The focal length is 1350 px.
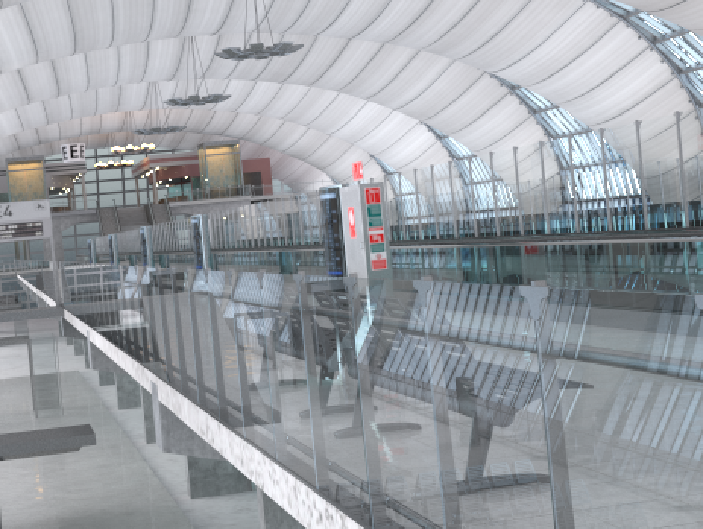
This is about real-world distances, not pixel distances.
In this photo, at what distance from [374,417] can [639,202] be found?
38.4ft

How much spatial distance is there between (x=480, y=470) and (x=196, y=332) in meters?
6.00

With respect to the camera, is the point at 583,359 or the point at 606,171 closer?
the point at 583,359

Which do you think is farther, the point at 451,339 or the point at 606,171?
the point at 606,171

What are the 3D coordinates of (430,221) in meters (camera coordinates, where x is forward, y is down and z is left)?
(24.23, -0.78, -1.40)

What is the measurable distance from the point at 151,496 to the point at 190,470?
1260mm

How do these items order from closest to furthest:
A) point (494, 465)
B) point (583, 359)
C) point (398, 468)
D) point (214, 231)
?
point (583, 359)
point (494, 465)
point (398, 468)
point (214, 231)

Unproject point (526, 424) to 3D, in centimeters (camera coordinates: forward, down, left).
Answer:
(385, 45, -49)

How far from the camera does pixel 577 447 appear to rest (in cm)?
352

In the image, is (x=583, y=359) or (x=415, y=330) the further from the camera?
(x=415, y=330)

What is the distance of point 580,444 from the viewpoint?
3.50 meters

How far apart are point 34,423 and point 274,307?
44625 millimetres

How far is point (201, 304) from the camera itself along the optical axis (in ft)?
31.8

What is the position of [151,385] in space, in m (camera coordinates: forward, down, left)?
(13.68, 1.23, 2.05)

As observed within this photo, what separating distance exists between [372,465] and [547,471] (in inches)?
72.6

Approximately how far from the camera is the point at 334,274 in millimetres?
19967

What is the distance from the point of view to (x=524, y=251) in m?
16.2

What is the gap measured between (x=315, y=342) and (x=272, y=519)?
17893 millimetres

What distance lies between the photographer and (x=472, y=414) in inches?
168

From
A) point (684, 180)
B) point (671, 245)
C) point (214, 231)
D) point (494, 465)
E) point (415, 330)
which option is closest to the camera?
point (494, 465)

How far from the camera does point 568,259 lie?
15.0 m

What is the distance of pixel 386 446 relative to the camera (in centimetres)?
528

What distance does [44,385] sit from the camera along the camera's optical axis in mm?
51391
